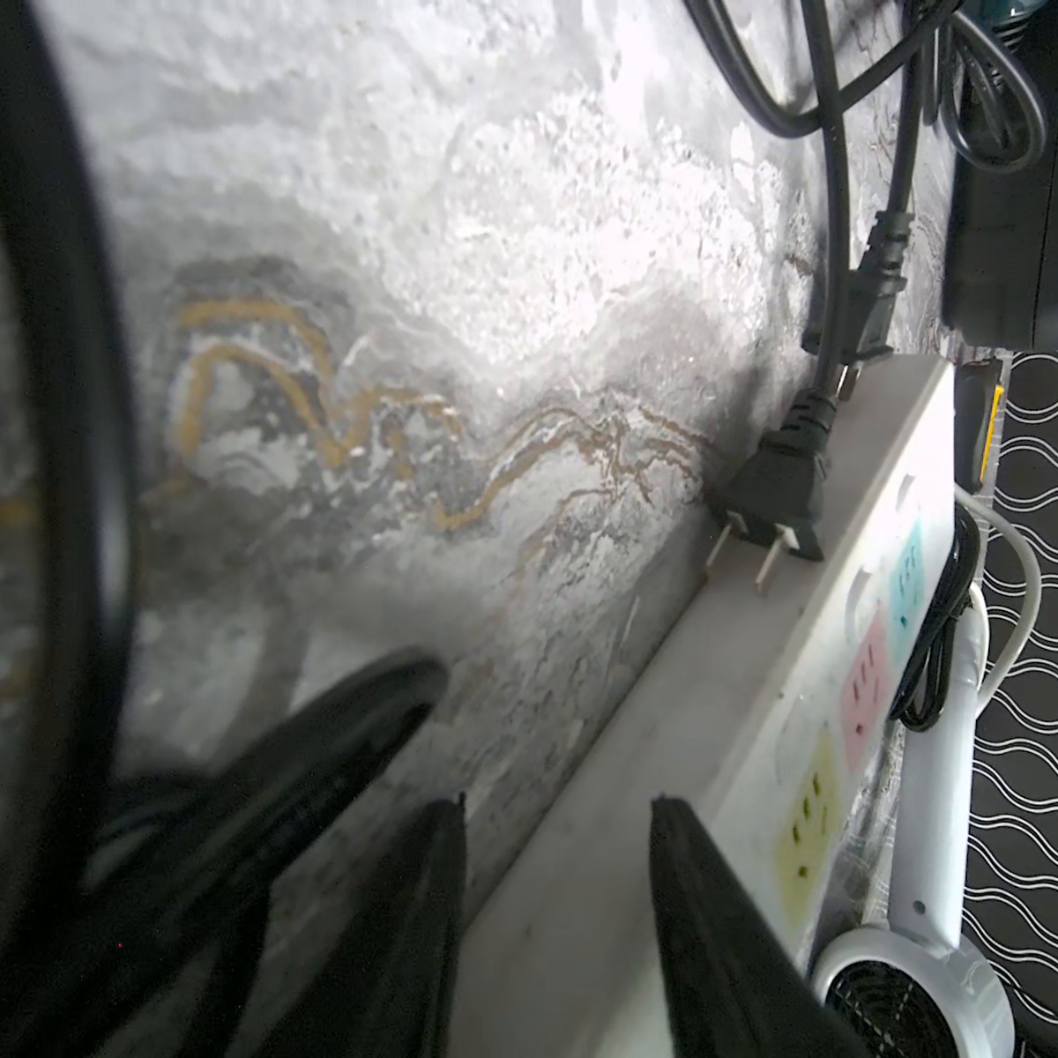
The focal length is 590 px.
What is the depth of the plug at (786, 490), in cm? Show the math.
Physical span: about 2.2 cm
Edges: (724, 485), (821, 493)
Apparent span = sqrt((821 - 724)^2 + (493 - 485)^2) = 97 px
Depth = focal length * physical span / apparent span = 590 * 2.2 / 97 = 13.4 cm
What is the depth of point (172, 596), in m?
0.064
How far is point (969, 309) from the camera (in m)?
0.298
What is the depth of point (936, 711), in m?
0.316
